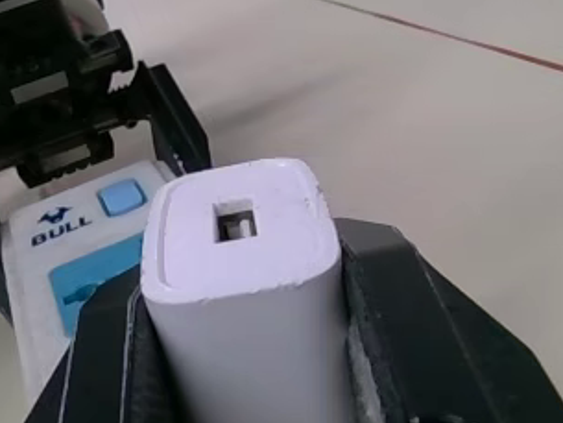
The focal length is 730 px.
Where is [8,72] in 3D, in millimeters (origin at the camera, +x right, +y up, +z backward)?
(-85, 43, -220)

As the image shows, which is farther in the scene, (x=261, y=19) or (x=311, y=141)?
(x=261, y=19)

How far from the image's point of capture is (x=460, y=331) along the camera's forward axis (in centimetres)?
6.9

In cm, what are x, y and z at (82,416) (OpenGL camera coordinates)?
(-1.8, -1.8, -6.3)

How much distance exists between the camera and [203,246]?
0.269 ft

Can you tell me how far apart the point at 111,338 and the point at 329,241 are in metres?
0.026

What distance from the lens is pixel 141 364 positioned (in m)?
0.069

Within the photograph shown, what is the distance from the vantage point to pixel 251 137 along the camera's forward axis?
11.18 inches

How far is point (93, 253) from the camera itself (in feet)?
0.576

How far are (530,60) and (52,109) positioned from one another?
188mm

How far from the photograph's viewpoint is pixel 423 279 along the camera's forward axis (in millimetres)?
75

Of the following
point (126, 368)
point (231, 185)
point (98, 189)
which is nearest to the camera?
point (126, 368)

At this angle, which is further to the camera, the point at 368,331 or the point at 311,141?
the point at 311,141

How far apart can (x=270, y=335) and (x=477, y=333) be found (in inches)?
0.79

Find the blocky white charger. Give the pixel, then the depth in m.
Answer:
(264, 361), 0.076 m

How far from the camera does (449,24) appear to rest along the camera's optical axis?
1.156ft

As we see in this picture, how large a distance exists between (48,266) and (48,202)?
0.039 m

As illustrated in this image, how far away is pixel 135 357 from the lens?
0.069m
